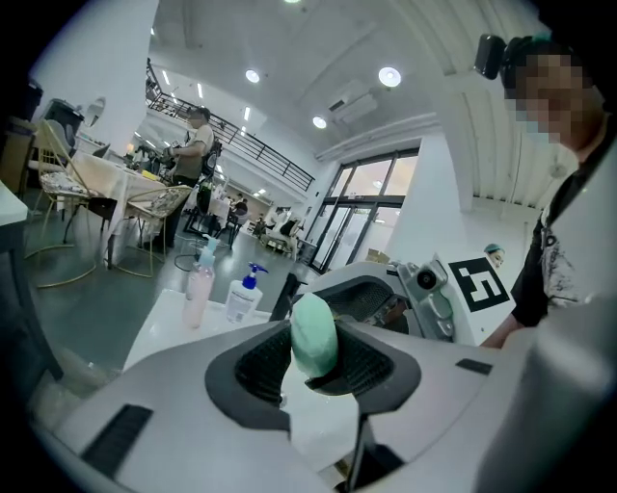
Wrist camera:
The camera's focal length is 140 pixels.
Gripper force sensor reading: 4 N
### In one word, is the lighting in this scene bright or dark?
Bright

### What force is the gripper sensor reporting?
4 N

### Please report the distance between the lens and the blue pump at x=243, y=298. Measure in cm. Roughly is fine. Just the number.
30

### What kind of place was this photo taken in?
It was taken in a large indoor room with a high white ceiling and an upper level with a railing.

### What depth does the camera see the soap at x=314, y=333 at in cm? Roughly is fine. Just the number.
9

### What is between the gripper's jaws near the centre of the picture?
It is a pale green, rounded object.

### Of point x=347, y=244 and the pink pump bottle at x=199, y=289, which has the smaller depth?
pink pump bottle at x=199, y=289

